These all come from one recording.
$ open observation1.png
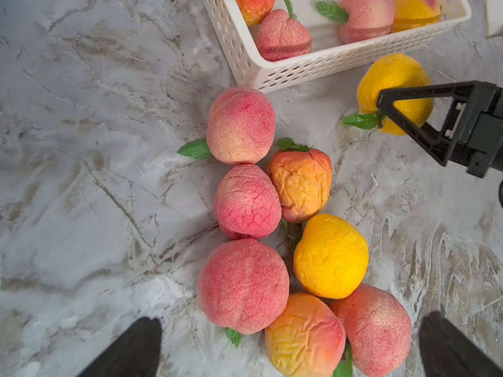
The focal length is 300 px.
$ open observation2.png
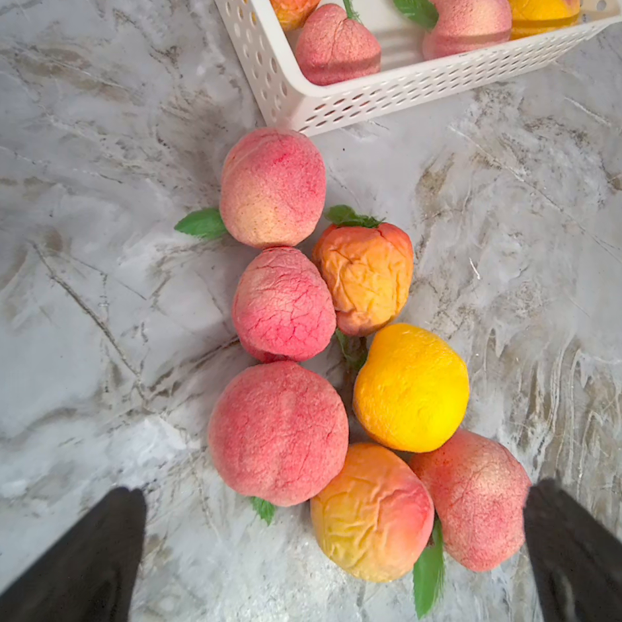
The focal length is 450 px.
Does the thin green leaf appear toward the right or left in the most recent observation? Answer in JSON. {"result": "right"}
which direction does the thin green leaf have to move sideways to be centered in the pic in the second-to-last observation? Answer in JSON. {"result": "left"}
